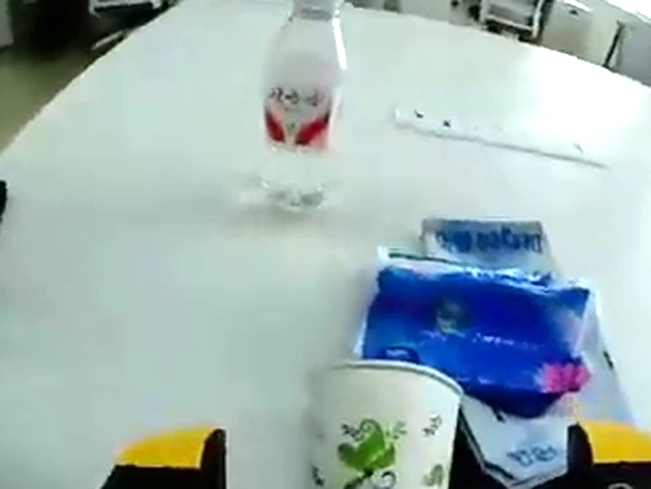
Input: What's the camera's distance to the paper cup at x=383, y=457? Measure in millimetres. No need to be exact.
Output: 146 millimetres
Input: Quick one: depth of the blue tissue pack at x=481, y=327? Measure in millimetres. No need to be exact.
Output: 224 millimetres
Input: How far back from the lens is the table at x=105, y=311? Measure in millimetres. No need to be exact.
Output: 248 millimetres
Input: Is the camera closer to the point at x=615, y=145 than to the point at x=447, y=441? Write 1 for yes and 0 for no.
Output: 0
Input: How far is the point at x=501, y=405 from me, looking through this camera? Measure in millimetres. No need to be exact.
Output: 196 millimetres
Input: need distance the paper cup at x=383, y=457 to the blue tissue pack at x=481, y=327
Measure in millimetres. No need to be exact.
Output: 109 millimetres
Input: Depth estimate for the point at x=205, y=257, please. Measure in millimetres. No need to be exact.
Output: 291 millimetres
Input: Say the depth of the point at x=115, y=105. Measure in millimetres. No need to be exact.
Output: 442 millimetres
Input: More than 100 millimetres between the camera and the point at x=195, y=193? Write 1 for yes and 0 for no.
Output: 1
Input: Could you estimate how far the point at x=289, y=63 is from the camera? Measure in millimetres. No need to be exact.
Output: 249 millimetres
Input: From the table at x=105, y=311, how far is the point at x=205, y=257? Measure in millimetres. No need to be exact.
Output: 81 millimetres
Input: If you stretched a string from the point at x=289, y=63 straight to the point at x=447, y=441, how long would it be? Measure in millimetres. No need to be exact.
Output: 229 millimetres
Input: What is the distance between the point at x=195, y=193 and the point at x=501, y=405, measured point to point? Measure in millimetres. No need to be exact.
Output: 275 millimetres
